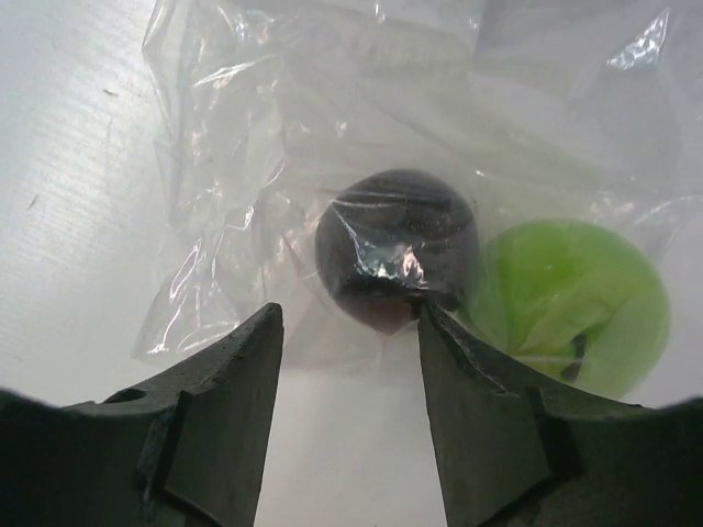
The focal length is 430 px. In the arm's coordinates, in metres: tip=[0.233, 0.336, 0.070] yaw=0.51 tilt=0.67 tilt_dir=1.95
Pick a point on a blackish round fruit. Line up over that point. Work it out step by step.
Blackish round fruit: pixel (395, 247)
Spot straight below the gripper: (347, 302)
Gap right in the picture ≈ 0.018 m
Gap up in the picture ≈ 0.021 m
Picture right, in the arm's axes = (cos(yaw), sin(yaw)) = (cos(0.51), sin(0.51)) = (0.873, 0.488)
Picture up, in the arm's axes = (-sin(yaw), cos(yaw)) = (-0.488, 0.873)
Move = gap right · picture right + gap up · picture up = 0.018 · (0.873, 0.488) + 0.021 · (-0.488, 0.873) = (0.005, 0.027) m
Goal = tip + move = (0.233, 0.336) + (0.005, 0.027) = (0.238, 0.363) m
Length of the move = √(0.005² + 0.027²) = 0.027 m
Lined up to begin with (within 0.02 m)? 0.027 ≥ 0.02, so no
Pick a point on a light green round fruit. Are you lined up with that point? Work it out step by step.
Light green round fruit: pixel (571, 296)
Spot straight below the gripper: (347, 302)
Gap right in the picture ≈ 0.092 m
Gap up in the picture ≈ -0.002 m
Picture right, in the arm's axes = (cos(yaw), sin(yaw)) = (cos(0.51), sin(0.51)) = (0.873, 0.488)
Picture up, in the arm's axes = (-sin(yaw), cos(yaw)) = (-0.488, 0.873)
Move = gap right · picture right + gap up · picture up = 0.092 · (0.873, 0.488) + (-0.002) · (-0.488, 0.873) = (0.081, 0.043) m
Goal = tip + move = (0.233, 0.336) + (0.081, 0.043) = (0.314, 0.379) m
Length of the move = √(0.081² + 0.043²) = 0.092 m
Lined up (within 0.02 m)? 0.092 ≥ 0.02, so no
